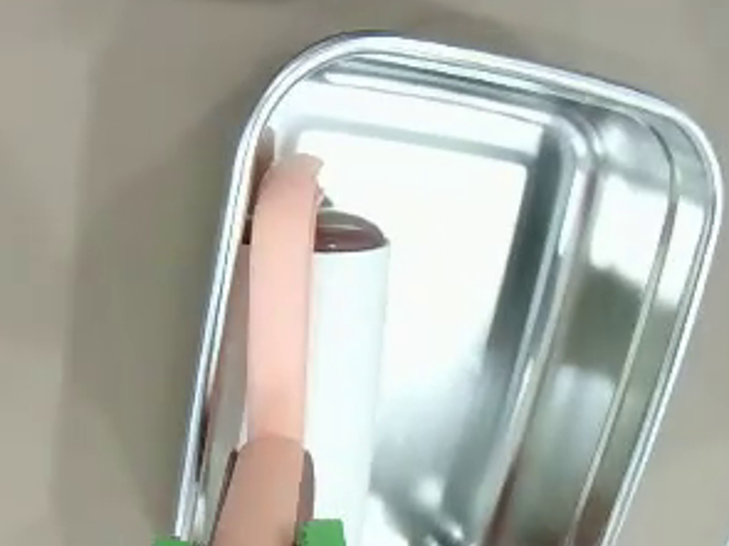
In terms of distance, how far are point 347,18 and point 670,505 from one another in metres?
0.224

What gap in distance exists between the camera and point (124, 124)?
0.735 feet

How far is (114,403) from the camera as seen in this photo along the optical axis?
24.7 cm

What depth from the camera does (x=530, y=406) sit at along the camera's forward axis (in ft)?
0.929

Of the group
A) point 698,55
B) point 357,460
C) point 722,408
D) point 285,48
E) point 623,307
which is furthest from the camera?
point 722,408

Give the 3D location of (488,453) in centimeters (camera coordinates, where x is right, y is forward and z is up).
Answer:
(4.2, 29.0, -5.9)

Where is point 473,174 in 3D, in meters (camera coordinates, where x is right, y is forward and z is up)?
(0.032, 0.259, 0.029)

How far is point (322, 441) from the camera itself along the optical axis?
20.6 cm

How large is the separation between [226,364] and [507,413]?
119 mm

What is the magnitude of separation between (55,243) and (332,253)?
0.078 metres

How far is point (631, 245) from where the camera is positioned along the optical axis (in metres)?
0.251

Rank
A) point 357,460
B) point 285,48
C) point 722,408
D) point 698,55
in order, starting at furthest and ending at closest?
point 722,408 → point 698,55 → point 285,48 → point 357,460

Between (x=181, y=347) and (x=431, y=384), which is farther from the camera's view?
(x=431, y=384)

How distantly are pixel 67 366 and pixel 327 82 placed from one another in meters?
0.106

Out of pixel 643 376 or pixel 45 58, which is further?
pixel 643 376

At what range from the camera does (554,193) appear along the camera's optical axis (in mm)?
268

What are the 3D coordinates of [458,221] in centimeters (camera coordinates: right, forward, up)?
(2.8, 26.3, 1.5)

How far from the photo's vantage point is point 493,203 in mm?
265

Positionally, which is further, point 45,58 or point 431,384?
point 431,384

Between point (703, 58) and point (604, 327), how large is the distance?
0.096 m

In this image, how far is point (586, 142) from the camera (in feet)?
0.848

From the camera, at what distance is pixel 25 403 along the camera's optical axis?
0.238 metres

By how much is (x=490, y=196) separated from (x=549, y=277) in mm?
33
